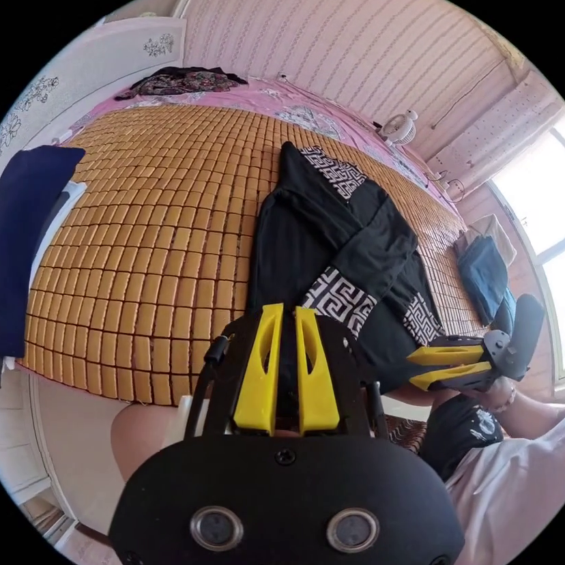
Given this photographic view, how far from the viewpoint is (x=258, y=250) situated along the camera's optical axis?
0.283m

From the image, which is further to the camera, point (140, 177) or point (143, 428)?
point (140, 177)

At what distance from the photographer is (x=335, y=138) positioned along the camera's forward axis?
2.132 ft

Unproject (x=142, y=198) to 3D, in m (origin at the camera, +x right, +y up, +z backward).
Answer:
(-0.239, 0.148, -0.266)

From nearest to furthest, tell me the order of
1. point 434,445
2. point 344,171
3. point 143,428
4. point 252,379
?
point 252,379 → point 143,428 → point 434,445 → point 344,171

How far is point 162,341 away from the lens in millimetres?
197

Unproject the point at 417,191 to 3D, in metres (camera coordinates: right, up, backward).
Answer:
(0.652, 0.470, -0.752)

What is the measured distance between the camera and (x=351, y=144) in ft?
2.251

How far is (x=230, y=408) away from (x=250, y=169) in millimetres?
434

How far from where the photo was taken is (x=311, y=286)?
0.967 feet

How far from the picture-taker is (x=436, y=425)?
10.12 inches

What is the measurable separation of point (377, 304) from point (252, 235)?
0.247 meters

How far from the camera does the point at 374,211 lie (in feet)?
1.518

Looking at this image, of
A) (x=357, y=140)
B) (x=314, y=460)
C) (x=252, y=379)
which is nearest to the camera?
(x=314, y=460)

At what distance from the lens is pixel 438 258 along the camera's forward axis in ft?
1.693

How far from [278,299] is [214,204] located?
0.193 metres

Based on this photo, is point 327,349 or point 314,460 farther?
point 327,349

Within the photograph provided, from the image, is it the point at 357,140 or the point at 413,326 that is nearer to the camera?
the point at 413,326

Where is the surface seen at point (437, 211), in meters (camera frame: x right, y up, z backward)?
(0.780, 0.391, -0.756)

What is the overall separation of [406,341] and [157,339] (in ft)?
1.320

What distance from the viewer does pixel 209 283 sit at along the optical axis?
24.6 centimetres

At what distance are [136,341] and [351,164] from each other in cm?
68.7

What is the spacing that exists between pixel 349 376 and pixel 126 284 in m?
0.275
